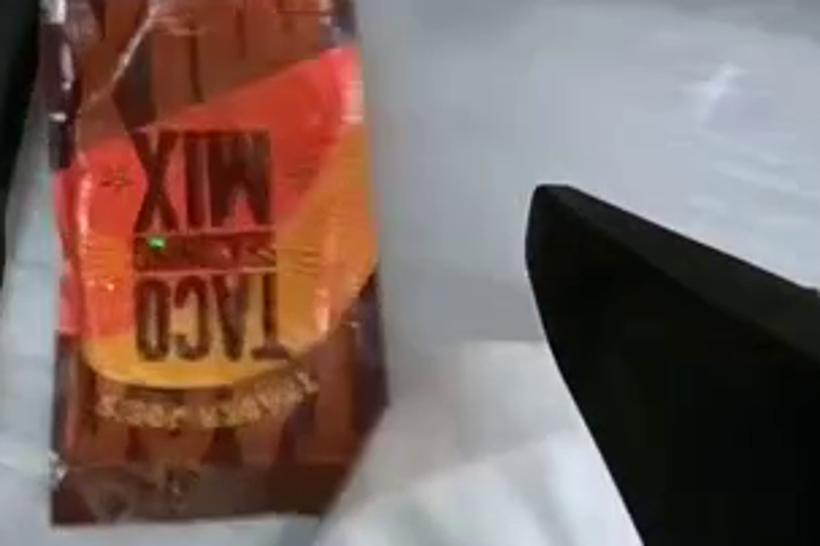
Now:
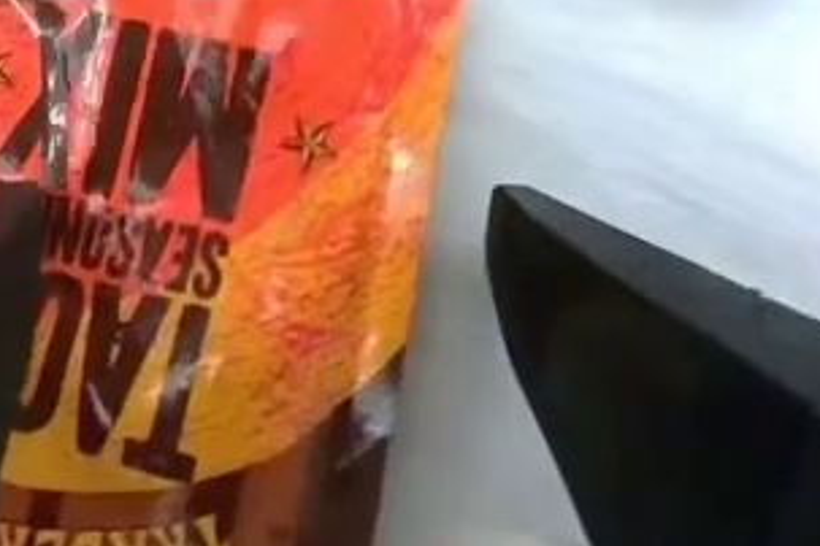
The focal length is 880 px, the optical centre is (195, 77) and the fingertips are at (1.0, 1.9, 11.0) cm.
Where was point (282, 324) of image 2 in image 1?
[313, 270]
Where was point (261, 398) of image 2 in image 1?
[313, 309]
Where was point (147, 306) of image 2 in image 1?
[242, 279]
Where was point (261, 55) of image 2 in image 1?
[263, 133]
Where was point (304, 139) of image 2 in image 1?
[298, 171]
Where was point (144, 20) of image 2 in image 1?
[194, 129]
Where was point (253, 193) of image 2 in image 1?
[278, 206]
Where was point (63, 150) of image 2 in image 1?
[171, 211]
